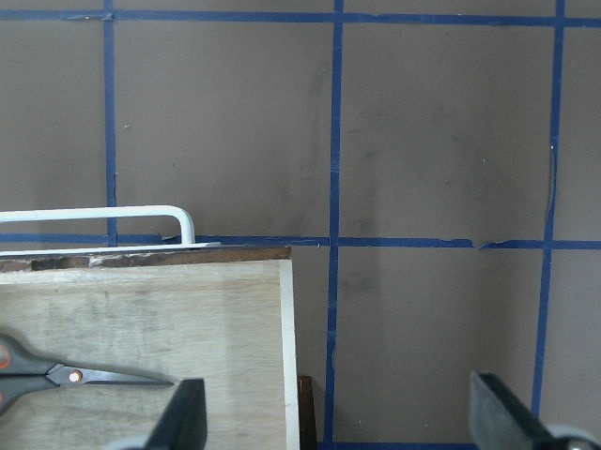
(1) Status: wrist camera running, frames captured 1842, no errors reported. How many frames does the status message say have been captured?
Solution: The status message says 1842 frames have been captured.
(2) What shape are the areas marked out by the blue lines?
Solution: The blue lines mark out rectangular areas in a grid.
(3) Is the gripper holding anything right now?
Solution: No, there is nothing between the gripper's two fingers.
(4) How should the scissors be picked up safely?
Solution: Grip them by the handles and keep clear of the sharp point.
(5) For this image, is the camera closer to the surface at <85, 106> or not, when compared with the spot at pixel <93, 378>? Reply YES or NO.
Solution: NO
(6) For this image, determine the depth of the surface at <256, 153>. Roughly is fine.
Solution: 46 centimetres or so.
